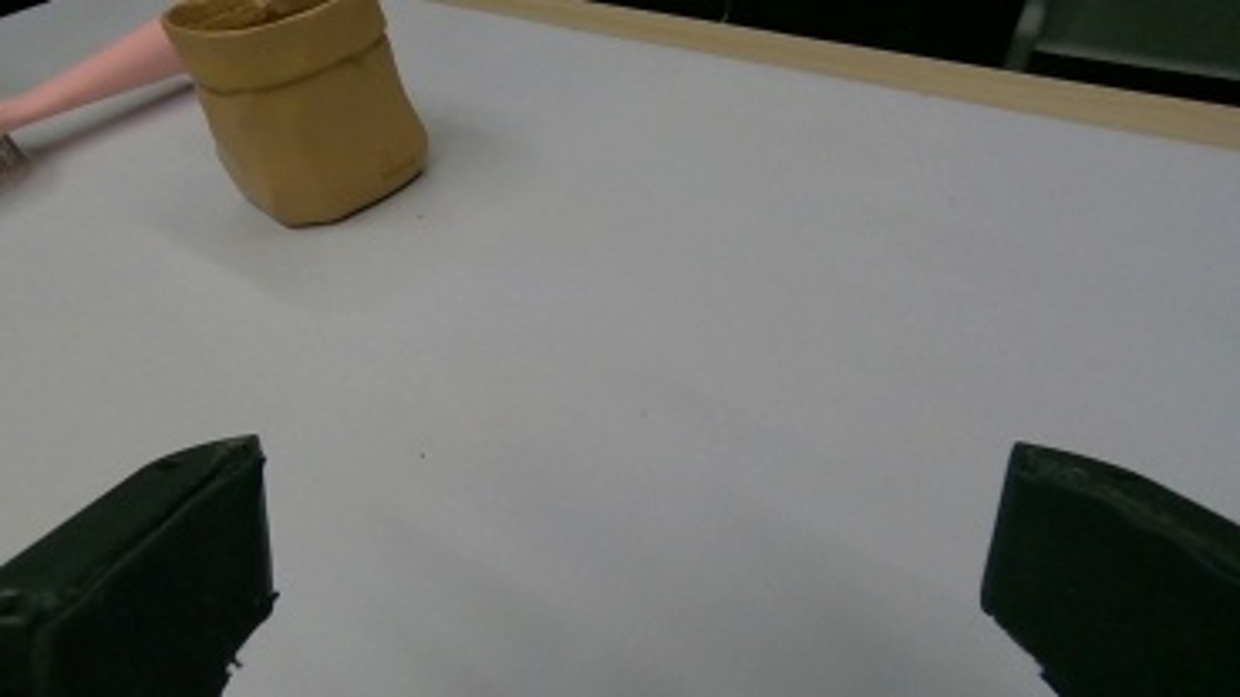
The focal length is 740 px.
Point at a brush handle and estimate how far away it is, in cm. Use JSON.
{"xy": [139, 58], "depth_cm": 37.9}
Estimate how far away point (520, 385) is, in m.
0.226
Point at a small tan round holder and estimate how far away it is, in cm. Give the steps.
Location: (318, 126)
Edges: (214, 130), (391, 55)
Size in the image = √((391 − 214)² + (130 − 55)²) = 192 px
True size ≈ 7.3 cm
Distance = focal length × true size / size in the image = 740 × 7.3 / 192 = 28.1 cm
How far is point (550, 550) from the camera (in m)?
0.184
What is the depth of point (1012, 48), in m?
1.335
